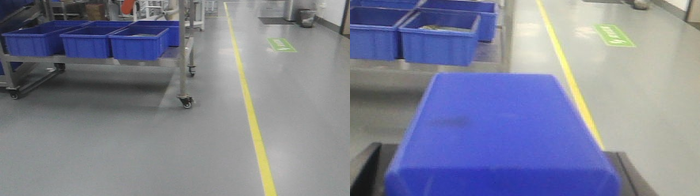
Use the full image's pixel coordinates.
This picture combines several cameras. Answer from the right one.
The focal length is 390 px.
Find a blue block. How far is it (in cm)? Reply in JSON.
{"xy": [496, 123], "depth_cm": 9.3}
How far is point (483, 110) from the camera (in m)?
0.100
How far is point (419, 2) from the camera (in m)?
2.255
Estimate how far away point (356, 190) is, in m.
0.088
